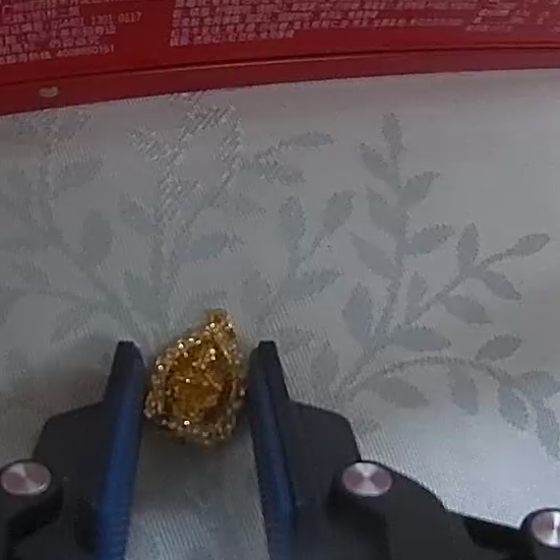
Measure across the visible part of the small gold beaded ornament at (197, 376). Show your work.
Physical size ≈ 2.8 cm
Edges: (185, 440), (211, 311)
Size in pixels = sqrt((211 - 185)^2 + (440 - 311)^2) = 132 px
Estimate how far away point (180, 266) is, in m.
0.137
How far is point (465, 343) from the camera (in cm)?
13.8
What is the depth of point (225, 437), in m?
0.121
